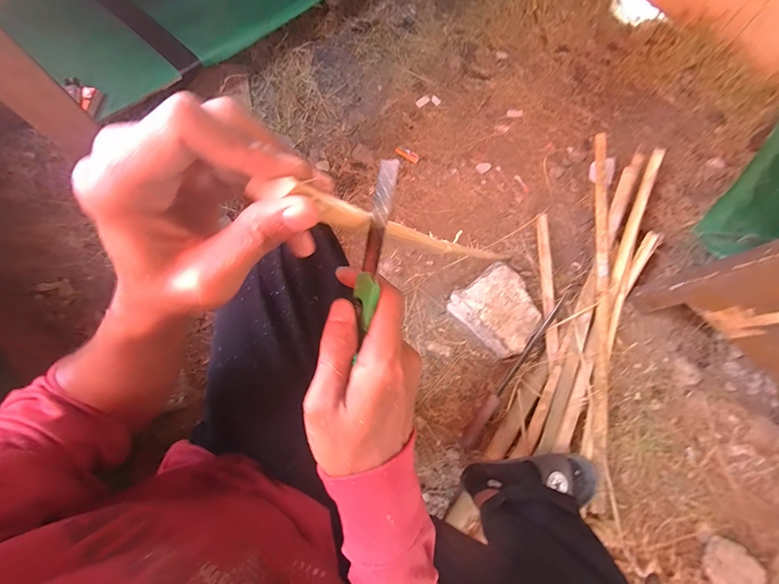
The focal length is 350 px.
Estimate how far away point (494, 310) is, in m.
0.81
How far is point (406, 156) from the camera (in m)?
1.01
